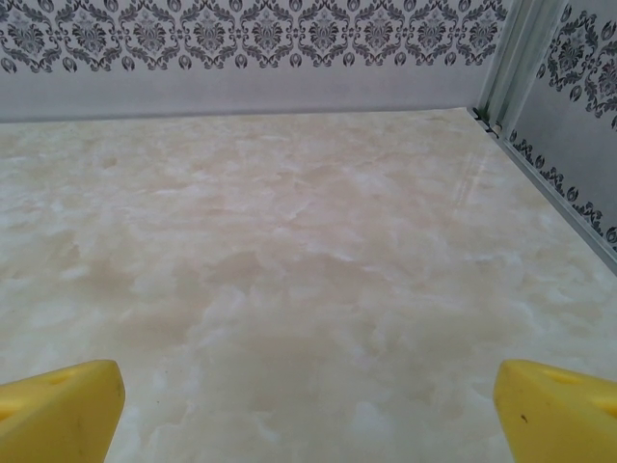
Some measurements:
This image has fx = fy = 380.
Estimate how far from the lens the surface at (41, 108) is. roughly 39.1 cm
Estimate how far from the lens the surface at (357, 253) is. roughly 25.8 cm
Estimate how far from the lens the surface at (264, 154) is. roughly 34.0 cm
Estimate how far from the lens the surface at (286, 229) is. roughly 27.2 cm
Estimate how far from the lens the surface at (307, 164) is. roughly 33.2 cm
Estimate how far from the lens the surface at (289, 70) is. roughly 40.0 cm
